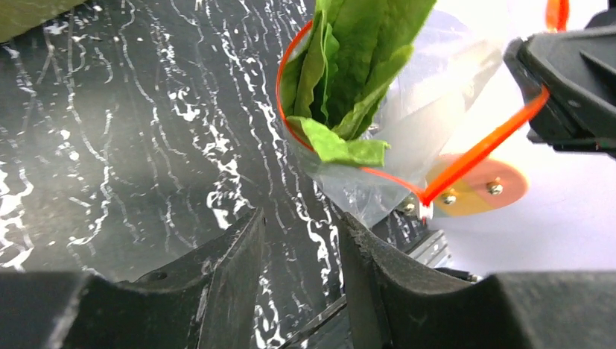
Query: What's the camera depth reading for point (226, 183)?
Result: I'd estimate 42 cm.
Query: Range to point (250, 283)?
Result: Estimated at 12 cm.
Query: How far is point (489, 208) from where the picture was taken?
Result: 58 cm or so.
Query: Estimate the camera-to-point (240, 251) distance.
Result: Close to 10 cm.
